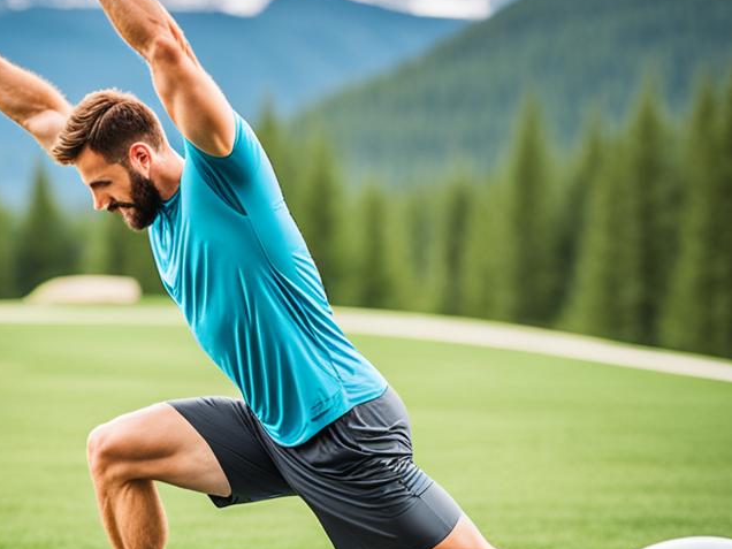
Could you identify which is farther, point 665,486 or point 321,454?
point 665,486

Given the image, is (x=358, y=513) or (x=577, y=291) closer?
(x=358, y=513)

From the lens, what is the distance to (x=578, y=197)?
37019mm

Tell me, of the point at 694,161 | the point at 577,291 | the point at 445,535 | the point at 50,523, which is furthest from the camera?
the point at 577,291

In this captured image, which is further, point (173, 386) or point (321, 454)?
point (173, 386)

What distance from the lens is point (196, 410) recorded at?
4389 millimetres

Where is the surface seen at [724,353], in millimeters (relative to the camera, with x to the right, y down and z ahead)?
(7298, 1628, 27520)

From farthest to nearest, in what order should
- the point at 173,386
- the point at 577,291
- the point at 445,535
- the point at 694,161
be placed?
the point at 577,291 → the point at 694,161 → the point at 173,386 → the point at 445,535

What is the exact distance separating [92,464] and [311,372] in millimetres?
811

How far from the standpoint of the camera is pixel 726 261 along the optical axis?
27.5 meters

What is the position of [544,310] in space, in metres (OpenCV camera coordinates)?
(4.85, 0.98, 36.43)

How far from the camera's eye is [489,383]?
19288 millimetres

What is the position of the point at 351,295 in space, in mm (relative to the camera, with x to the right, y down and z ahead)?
(-446, 638, 40794)

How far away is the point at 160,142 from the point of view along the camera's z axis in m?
4.17

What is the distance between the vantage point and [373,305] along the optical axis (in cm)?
4123

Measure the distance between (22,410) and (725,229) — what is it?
16429mm

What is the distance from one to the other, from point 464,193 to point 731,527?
33.7 metres

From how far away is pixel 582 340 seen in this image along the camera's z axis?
86.8ft

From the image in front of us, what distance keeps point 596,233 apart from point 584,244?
350 cm

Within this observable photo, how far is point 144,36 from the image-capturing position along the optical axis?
11.8 feet

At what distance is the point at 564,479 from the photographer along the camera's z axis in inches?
460

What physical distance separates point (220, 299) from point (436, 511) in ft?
3.06

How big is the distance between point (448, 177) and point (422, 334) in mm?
18783
